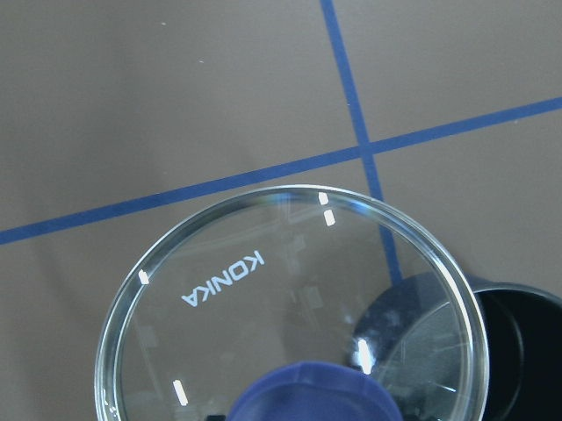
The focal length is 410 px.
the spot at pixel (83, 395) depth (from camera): 32.2 cm
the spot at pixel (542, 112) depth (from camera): 35.1 cm
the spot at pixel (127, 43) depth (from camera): 31.5 cm
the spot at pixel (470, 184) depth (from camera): 34.7 cm
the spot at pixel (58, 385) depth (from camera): 32.0 cm
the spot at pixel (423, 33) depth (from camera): 33.8 cm
